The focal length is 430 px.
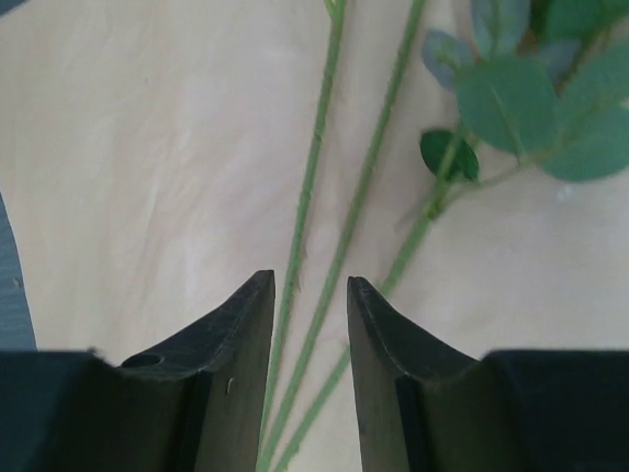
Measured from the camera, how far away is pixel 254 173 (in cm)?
22.7

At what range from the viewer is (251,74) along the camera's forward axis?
216 millimetres

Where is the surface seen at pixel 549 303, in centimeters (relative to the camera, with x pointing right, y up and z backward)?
(10.1, -2.9, -18.3)

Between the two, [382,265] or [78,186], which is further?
[78,186]

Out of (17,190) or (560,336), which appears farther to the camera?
(17,190)

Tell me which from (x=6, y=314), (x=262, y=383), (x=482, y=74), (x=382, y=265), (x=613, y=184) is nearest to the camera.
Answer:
(x=262, y=383)

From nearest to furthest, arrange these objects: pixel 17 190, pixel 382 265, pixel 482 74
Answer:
pixel 482 74
pixel 382 265
pixel 17 190

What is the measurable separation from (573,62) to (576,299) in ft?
0.32

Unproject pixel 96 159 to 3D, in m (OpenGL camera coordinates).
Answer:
(-0.137, 0.048, -0.269)

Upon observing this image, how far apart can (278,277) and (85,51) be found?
179 mm

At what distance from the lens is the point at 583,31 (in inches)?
5.35

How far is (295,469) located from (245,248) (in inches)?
5.36

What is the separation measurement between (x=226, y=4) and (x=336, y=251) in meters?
0.14

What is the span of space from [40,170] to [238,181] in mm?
160

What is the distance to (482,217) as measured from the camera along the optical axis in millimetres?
186

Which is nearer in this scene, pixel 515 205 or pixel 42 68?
pixel 515 205

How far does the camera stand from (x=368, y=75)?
0.634ft

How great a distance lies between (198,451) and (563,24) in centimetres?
15.8

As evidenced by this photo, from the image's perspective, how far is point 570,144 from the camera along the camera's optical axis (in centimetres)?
15.6

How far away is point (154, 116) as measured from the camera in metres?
0.24

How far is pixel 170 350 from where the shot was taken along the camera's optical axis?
81 mm

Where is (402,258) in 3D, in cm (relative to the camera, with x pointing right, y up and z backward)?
(4.1, -1.1, -20.3)

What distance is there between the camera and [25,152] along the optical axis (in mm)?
294
